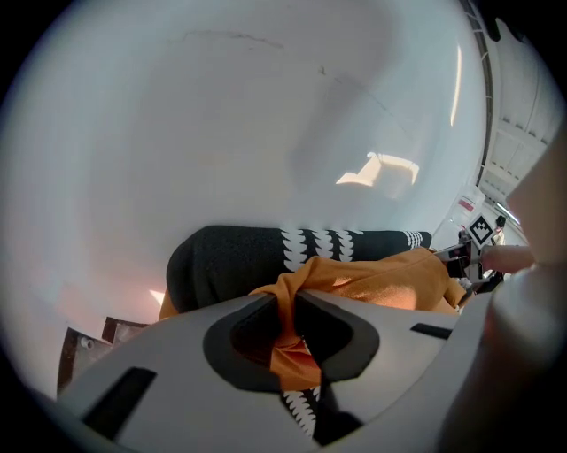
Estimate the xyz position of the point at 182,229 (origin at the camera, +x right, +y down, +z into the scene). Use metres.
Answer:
(-0.166, 0.004, 0.192)

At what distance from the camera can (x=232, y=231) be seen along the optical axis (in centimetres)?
21.7

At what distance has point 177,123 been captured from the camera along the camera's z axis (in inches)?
4.41

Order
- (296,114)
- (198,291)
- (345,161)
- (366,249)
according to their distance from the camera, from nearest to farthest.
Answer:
(296,114) → (198,291) → (345,161) → (366,249)

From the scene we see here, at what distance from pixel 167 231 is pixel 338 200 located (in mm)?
327

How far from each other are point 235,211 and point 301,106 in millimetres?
184

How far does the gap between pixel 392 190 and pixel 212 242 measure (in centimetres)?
45.6

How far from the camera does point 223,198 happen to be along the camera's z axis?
0.189 m

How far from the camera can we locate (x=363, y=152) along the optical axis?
0.217 m

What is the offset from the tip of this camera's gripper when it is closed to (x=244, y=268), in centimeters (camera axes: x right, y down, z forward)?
(-7.0, 1.4, 9.7)

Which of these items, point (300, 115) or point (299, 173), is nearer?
point (300, 115)

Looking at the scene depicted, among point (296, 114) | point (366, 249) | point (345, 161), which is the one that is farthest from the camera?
point (366, 249)

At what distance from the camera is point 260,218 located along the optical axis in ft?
0.755

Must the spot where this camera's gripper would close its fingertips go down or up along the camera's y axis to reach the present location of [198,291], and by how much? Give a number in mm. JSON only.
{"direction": "down", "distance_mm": 51}

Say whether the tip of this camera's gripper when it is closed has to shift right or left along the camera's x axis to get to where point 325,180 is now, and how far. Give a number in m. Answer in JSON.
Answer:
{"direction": "right", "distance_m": 0.071}

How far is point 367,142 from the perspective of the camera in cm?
20.6

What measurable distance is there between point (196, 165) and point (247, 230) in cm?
12.8

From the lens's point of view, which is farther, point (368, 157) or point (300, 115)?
point (368, 157)

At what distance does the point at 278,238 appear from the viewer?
0.793 feet

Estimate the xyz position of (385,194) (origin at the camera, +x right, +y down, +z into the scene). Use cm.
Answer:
(28.5, -9.1, 30.9)

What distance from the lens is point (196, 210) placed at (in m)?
0.184

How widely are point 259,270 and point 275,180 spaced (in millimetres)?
149

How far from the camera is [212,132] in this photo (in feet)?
0.441

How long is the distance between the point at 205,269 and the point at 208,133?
193 mm

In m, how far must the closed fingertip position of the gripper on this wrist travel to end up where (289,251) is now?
0.132

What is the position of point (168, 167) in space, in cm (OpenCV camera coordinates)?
(-15.0, -7.9, 13.7)

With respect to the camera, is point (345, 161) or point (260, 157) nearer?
point (260, 157)
